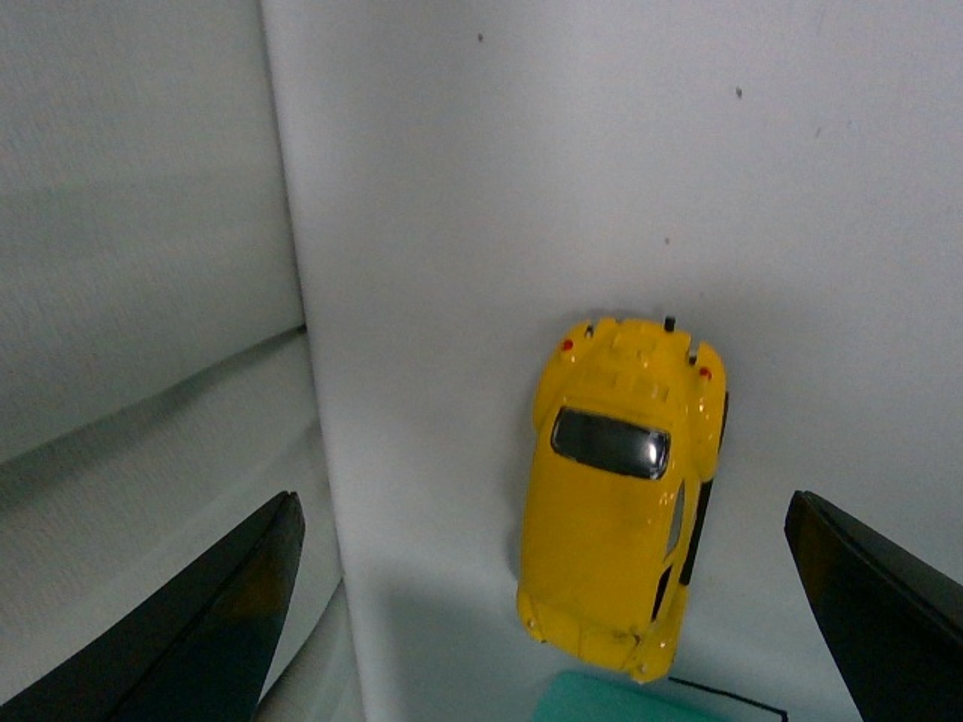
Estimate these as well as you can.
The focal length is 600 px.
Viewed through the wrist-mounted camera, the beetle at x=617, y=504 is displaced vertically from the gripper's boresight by 22 mm down.
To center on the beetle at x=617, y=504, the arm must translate right.
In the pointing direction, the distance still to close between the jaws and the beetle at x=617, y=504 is 22 mm.
